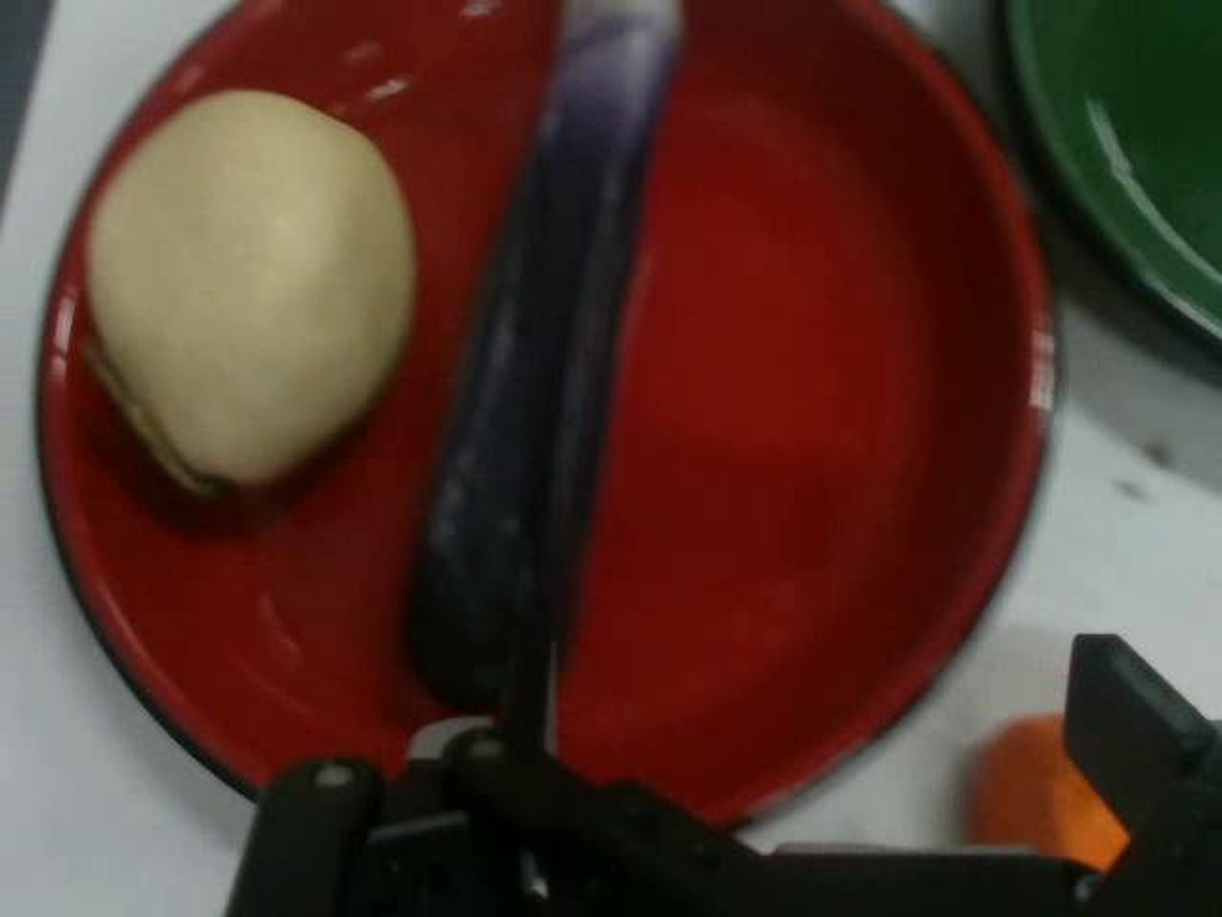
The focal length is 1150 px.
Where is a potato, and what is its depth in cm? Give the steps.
Location: (247, 287)
Edges: (107, 392), (390, 171)
Size in pixels = √((390 − 107)² + (392 − 171)²) = 359 px
Real size ≈ 8.5 cm
Depth = focal length × real size ÷ size in pixels = 1150 × 8.5 ÷ 359 = 27.2 cm
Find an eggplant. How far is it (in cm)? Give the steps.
Location: (545, 363)
Edges: (471, 337), (613, 364)
Size in pixels = √((613 − 471)² + (364 − 337)²) = 145 px
Real size ≈ 3.6 cm
Depth = focal length × real size ÷ size in pixels = 1150 × 3.6 ÷ 145 = 28.6 cm
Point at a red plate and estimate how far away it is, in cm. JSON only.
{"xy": [821, 384], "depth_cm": 30.0}
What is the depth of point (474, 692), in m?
0.269
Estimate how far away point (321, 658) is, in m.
0.297
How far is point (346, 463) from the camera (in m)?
0.308
